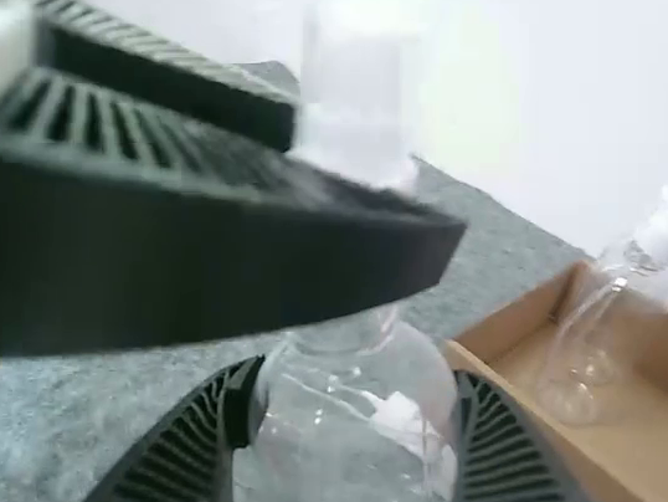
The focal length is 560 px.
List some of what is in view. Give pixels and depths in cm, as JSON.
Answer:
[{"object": "upright bottle", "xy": [343, 476], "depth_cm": 10.9}]

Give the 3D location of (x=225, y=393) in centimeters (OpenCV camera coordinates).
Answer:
(-2.1, 2.8, 10.9)

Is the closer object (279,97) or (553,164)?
(279,97)

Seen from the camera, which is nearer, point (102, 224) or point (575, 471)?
point (102, 224)

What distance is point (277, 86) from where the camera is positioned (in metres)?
0.684

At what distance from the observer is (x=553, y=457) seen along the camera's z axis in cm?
9.0

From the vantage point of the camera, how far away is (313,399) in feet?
0.350

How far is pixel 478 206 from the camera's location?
0.518m

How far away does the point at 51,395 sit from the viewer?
0.884 ft

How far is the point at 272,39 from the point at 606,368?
56.8 centimetres

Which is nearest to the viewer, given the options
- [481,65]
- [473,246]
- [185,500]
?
[185,500]

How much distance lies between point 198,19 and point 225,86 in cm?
82.4

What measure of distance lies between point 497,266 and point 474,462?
0.360m

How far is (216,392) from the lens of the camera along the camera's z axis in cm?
11.0

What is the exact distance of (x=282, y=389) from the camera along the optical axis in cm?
10.9

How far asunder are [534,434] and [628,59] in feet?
1.354

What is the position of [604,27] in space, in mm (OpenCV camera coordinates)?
(207, -170, 427)

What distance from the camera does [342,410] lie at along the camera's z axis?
4.16 inches
